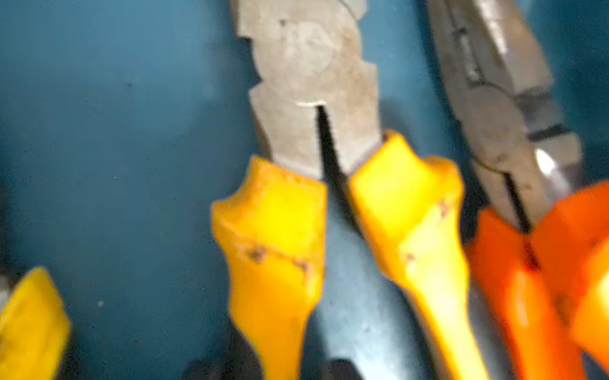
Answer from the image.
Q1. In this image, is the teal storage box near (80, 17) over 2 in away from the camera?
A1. Yes.

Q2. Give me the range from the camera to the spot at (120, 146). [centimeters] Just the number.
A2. 9.1

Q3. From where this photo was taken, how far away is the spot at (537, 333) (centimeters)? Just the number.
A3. 9.1

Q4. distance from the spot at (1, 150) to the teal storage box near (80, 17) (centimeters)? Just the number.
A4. 2.8

